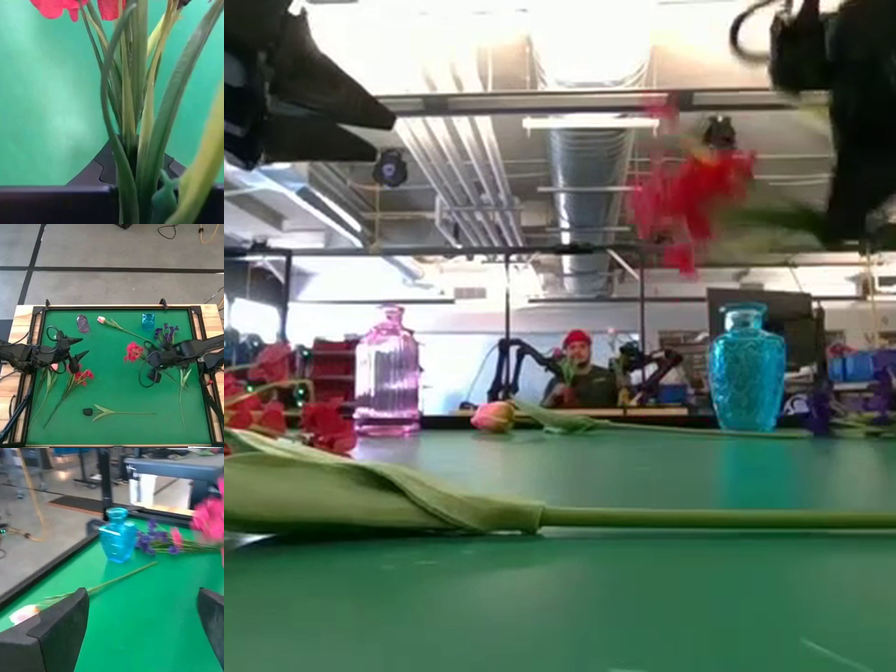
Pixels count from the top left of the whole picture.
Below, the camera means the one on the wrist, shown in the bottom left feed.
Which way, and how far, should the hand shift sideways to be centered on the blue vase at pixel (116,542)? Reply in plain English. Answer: Roughly 3.4 cm left for the blue vase at pixel (116,542).
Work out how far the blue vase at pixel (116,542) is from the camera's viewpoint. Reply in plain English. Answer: I'd say 46.5 cm.
